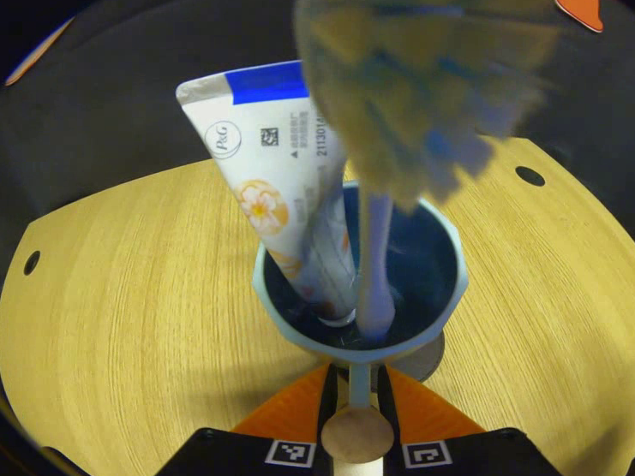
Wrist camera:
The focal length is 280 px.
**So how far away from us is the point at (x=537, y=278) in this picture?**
approx. 0.269 m

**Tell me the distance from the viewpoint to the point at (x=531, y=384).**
approx. 0.180 m

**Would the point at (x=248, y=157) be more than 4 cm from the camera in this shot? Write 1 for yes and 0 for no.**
1

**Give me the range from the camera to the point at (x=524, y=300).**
approx. 0.251 m

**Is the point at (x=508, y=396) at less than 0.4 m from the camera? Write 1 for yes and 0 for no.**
1

